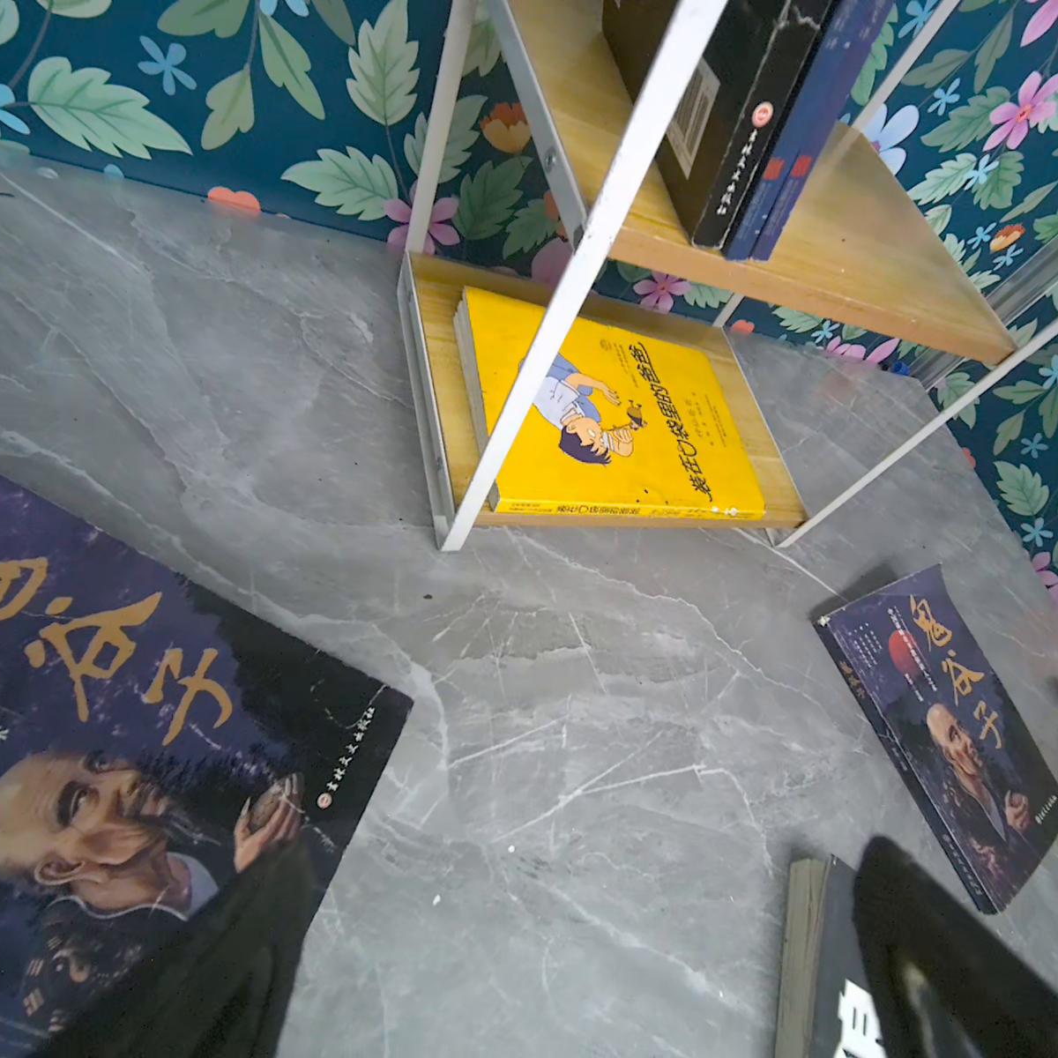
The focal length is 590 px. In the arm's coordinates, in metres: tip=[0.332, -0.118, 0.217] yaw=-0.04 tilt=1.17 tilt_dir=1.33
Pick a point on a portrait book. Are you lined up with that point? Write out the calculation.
Portrait book: pixel (77, 762)
Spot straight below the gripper: (359, 971)
Gap right in the picture ≈ -0.117 m
Gap up in the picture ≈ 0.056 m
Picture right, in the arm's axes = (cos(yaw), sin(yaw)) = (cos(-0.04), sin(-0.04)) = (0.999, -0.040)
Picture up, in the arm's axes = (-sin(yaw), cos(yaw)) = (0.040, 0.999)
Move = gap right × picture right + gap up × picture up = -0.117 × (0.999, -0.040) + 0.056 × (0.040, 0.999) = (-0.115, 0.061) m
Target = tip + move = (0.332, -0.118) + (-0.115, 0.061) = (0.217, -0.057) m
Length of the move = √((-0.115)² + 0.061²) = 0.130 m
Lined up (within 0.02 m)? 0.130 ≥ 0.02, so no
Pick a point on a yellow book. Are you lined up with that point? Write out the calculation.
Yellow book: pixel (629, 443)
Spot straight below the gripper: (359, 971)
Gap right in the picture ≈ 0.102 m
Gap up in the picture ≈ 0.269 m
Picture right, in the arm's axes = (cos(yaw), sin(yaw)) = (cos(-0.04), sin(-0.04)) = (0.999, -0.040)
Picture up, in the arm's axes = (-sin(yaw), cos(yaw)) = (0.040, 0.999)
Move = gap right × picture right + gap up × picture up = 0.102 × (0.999, -0.040) + 0.269 × (0.040, 0.999) = (0.113, 0.265) m
Target = tip + move = (0.332, -0.118) + (0.113, 0.265) = (0.445, 0.147) m
Length of the move = √(0.113² + 0.265²) = 0.288 m
Lined up (within 0.02 m)? 0.288 ≥ 0.02, so no
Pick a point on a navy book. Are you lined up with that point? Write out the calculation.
Navy book: pixel (841, 34)
Spot straight below the gripper: (359, 971)
Gap right in the picture ≈ 0.041 m
Gap up in the picture ≈ 0.185 m
Picture right, in the arm's axes = (cos(yaw), sin(yaw)) = (cos(-0.04), sin(-0.04)) = (0.999, -0.040)
Picture up, in the arm's axes = (-sin(yaw), cos(yaw)) = (0.040, 0.999)
Move = gap right × picture right + gap up × picture up = 0.041 × (0.999, -0.040) + 0.185 × (0.040, 0.999) = (0.048, 0.183) m
Target = tip + move = (0.332, -0.118) + (0.048, 0.183) = (0.380, 0.065) m
Length of the move = √(0.048² + 0.183²) = 0.189 m
Lined up (within 0.02 m)? 0.189 ≥ 0.02, so no
